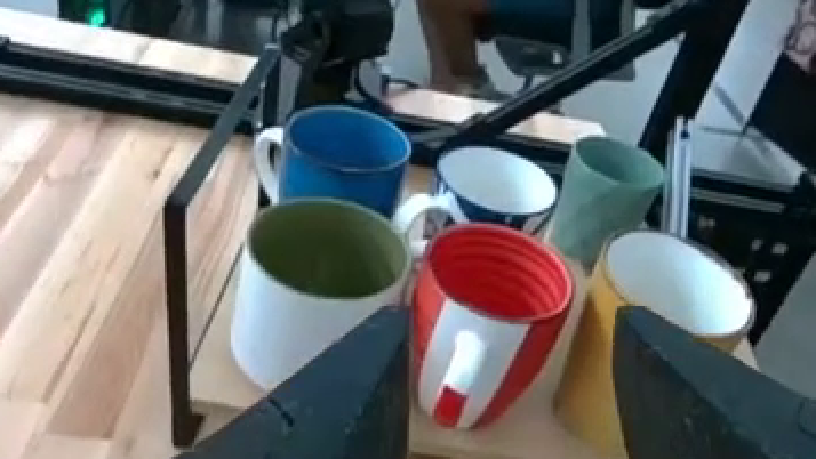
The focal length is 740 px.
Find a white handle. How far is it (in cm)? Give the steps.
Position in the image: (467, 357)
Edges: (445, 426), (474, 334)
Size in the image = √((474 − 445)² + (426 − 334)²) = 96 px
True size ≈ 5.4 cm
Distance = focal length × true size ÷ size in the image = 740 × 5.4 ÷ 96 = 41.6 cm
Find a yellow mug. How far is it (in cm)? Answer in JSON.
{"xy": [661, 275], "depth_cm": 44.2}
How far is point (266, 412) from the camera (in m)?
0.07
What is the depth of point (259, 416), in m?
0.07
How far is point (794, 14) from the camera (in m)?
3.04
